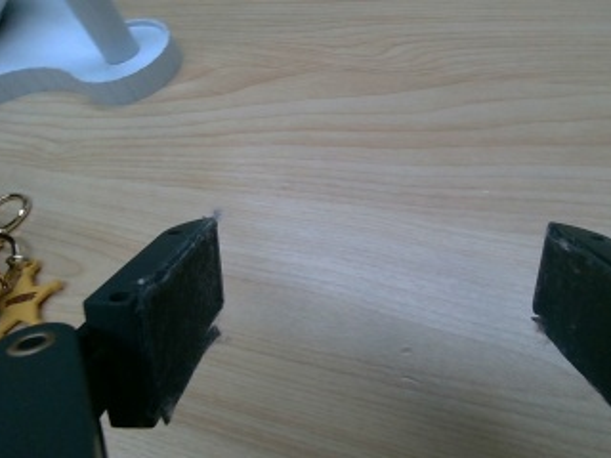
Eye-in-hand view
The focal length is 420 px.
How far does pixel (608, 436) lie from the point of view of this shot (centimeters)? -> About 10.9 cm
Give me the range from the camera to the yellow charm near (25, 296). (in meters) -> About 0.174 m
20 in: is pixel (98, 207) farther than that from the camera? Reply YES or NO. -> NO
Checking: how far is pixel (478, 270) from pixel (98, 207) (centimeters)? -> About 16.6 cm
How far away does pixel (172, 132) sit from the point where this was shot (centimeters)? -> About 21.6 cm
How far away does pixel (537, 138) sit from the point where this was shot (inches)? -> About 6.6 in
